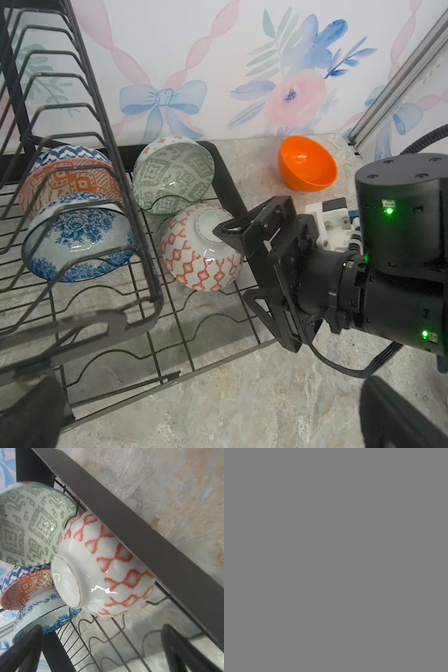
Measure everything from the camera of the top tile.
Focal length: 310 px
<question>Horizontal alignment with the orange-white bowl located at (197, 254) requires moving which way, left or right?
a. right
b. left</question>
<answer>b.</answer>
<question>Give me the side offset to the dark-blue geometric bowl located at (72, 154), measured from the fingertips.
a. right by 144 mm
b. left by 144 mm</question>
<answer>b.</answer>
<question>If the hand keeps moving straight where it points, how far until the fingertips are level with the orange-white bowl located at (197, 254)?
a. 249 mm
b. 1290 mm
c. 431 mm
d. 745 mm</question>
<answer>a.</answer>
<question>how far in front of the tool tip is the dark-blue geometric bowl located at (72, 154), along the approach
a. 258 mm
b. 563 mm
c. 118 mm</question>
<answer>a.</answer>
